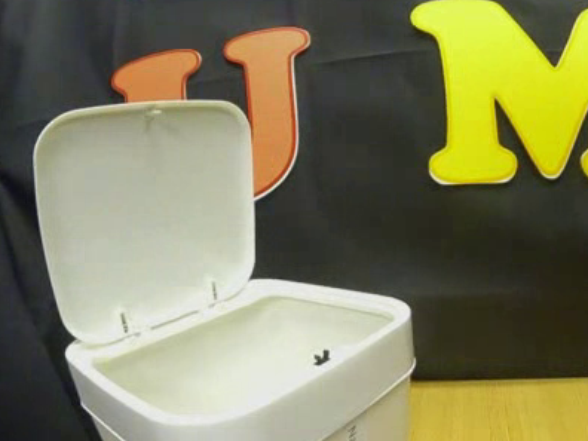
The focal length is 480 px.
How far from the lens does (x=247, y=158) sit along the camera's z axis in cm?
42.2

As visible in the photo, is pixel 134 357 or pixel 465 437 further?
pixel 465 437

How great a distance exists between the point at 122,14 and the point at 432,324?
0.759m

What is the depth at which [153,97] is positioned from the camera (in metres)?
0.700

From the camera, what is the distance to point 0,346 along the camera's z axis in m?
0.716

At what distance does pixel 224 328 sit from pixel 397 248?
313 millimetres

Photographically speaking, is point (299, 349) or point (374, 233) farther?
point (374, 233)

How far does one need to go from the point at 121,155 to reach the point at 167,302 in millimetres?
139

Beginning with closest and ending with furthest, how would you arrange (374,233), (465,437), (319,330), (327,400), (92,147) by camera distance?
(327,400), (92,147), (319,330), (465,437), (374,233)

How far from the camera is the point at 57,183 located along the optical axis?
0.293 metres

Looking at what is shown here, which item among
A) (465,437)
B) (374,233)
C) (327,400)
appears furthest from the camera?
(374,233)

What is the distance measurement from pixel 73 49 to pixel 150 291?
616 millimetres

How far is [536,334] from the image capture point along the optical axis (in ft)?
1.961

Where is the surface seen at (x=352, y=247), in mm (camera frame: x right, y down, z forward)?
(80, 41, 647)

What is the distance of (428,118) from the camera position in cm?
59.9

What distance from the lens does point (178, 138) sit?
0.366 m

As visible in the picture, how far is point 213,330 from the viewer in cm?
38.7

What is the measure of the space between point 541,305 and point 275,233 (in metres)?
0.392

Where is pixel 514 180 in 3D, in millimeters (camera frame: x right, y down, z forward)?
(281, -72, 575)

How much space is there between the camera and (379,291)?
0.645 meters

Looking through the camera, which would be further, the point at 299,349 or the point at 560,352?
the point at 560,352

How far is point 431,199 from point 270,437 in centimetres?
46.9

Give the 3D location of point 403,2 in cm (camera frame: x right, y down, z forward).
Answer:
(13.6, -35.5, 58.9)
